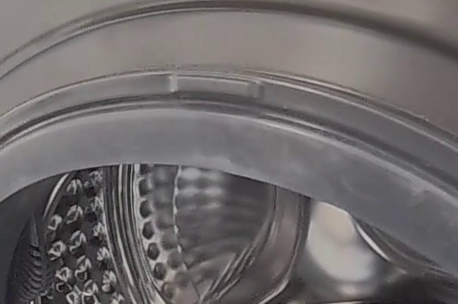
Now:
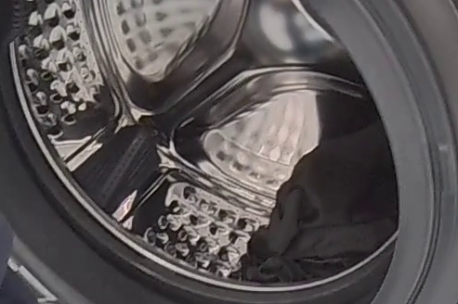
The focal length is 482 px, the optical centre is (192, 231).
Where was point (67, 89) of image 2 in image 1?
out of view
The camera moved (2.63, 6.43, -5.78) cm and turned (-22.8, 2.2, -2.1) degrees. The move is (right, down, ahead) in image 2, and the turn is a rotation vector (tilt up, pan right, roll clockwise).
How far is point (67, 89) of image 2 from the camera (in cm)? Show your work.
Same point in image 1: out of view, so can't triangulate
Depth ~ 53.2 cm
